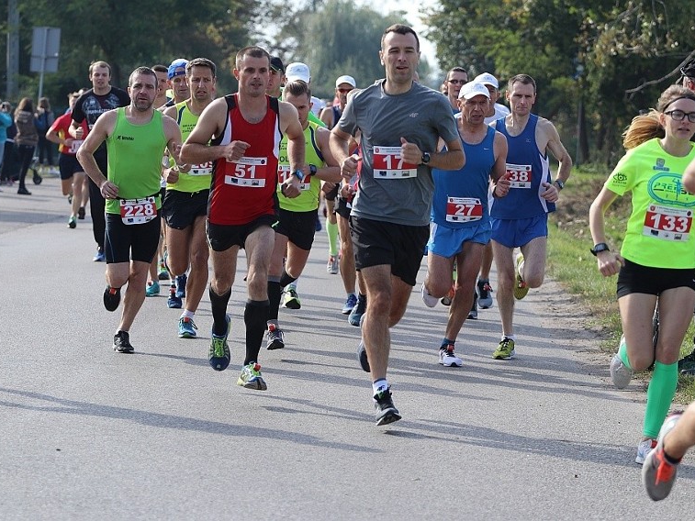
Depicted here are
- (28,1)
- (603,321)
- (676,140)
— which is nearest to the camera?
(676,140)

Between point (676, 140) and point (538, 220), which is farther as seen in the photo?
point (538, 220)

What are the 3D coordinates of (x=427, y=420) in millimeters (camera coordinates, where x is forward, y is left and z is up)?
(7577, -459, -920)

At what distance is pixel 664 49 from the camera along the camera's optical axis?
109ft

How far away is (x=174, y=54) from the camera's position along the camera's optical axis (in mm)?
55325

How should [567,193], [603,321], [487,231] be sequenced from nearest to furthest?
[487,231], [603,321], [567,193]

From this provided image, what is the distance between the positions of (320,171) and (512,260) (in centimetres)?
162

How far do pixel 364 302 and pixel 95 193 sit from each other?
270 centimetres

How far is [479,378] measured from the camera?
9.19 m

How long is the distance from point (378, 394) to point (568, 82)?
122 ft

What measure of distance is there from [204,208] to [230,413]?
3.38 m

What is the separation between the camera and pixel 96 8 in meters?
45.4

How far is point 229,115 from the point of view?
26.7ft

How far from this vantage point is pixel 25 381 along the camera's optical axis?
821 centimetres

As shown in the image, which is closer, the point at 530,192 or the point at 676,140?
the point at 676,140

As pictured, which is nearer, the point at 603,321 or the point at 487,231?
the point at 487,231

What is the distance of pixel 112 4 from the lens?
1815 inches

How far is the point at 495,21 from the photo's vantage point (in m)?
47.8

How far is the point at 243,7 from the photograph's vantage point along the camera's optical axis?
213 ft

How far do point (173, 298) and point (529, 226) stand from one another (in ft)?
11.7

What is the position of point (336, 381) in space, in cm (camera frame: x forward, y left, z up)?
(877, 7, -80)

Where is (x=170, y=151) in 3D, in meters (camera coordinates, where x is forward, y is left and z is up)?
(9.79, 1.31, 0.81)

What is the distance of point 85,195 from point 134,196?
37.9 ft
